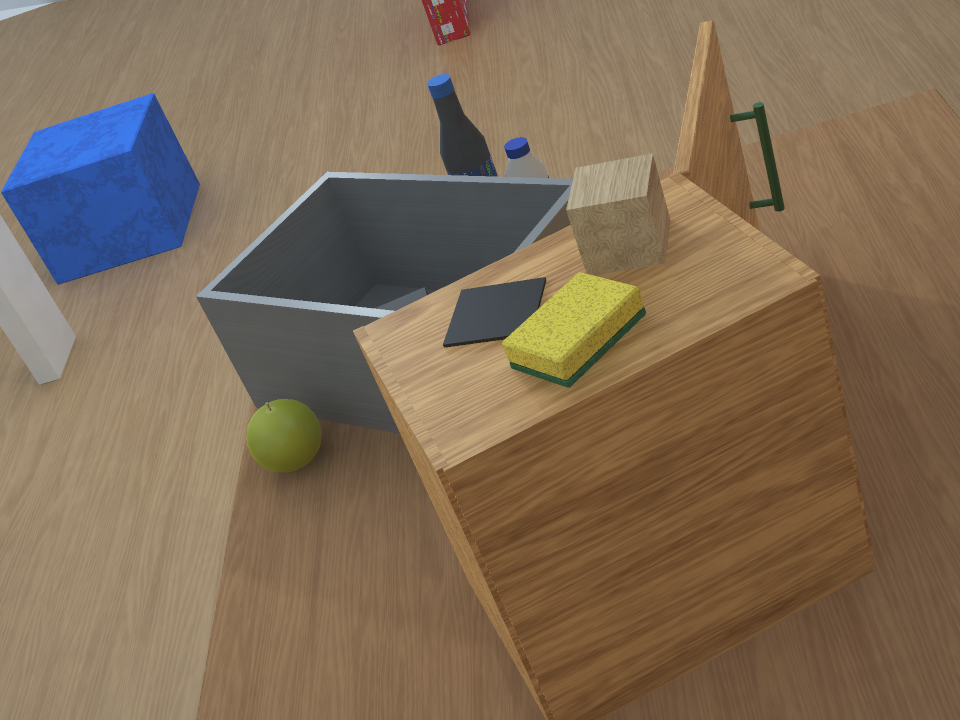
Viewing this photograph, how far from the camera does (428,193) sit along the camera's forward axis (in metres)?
1.517

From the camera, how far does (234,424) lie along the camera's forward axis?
8.816ft

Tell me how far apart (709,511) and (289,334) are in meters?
0.600

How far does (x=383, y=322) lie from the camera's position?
103.1 centimetres

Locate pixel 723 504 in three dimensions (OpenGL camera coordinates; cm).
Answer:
(18.5, -10.9, -96.8)

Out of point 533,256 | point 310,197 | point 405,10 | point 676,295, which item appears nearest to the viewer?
point 676,295

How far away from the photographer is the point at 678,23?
11.710 feet

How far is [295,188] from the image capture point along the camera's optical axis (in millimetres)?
3503

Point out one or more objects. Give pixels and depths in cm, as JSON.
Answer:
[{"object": "block", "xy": [619, 215], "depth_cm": 95.1}, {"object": "sponge", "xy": [574, 329], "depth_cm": 89.6}]

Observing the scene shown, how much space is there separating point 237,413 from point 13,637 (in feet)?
2.089

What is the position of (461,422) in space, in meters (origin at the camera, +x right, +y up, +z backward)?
(-0.013, -0.044, -0.896)

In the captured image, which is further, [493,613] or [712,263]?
[493,613]

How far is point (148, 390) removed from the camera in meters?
2.905

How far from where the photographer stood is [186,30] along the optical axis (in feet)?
16.156

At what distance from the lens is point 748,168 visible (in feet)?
5.351

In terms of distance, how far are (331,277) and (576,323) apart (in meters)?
0.765

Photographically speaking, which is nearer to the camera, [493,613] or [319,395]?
[493,613]

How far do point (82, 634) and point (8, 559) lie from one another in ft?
1.157
